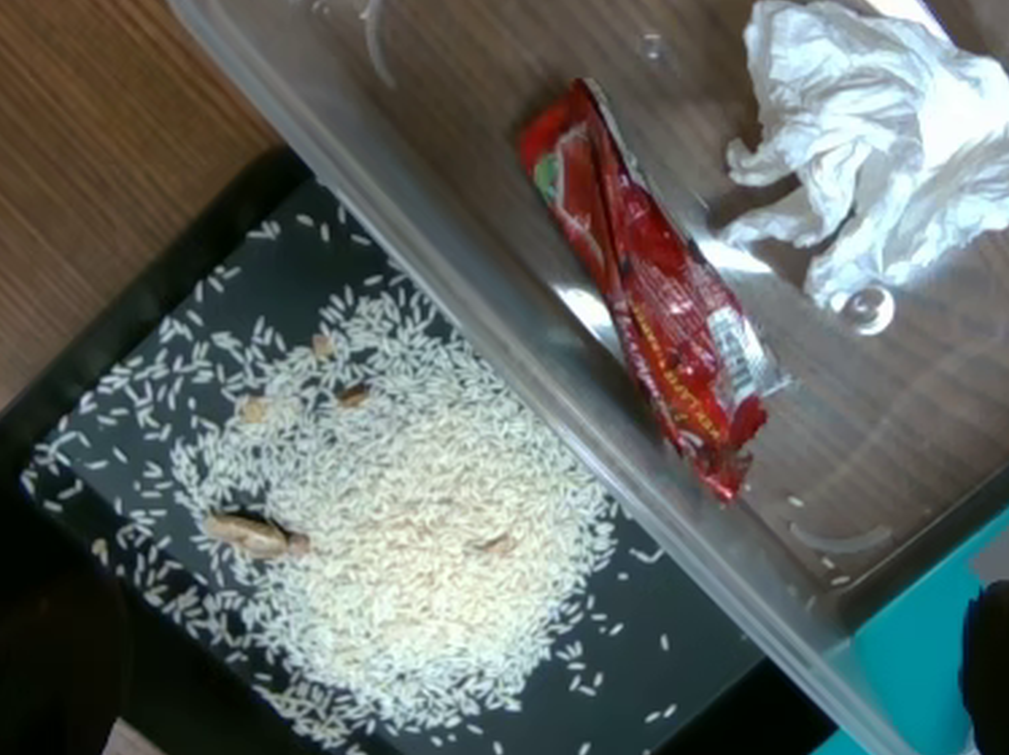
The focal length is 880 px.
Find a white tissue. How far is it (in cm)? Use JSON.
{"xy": [921, 157], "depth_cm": 24.6}
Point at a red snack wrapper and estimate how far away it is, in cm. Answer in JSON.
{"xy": [700, 362], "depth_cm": 28.3}
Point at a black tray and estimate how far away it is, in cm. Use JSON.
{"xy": [198, 710], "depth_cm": 32.0}
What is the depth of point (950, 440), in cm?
32.6
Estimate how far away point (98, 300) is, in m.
0.296
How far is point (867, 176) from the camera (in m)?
0.250
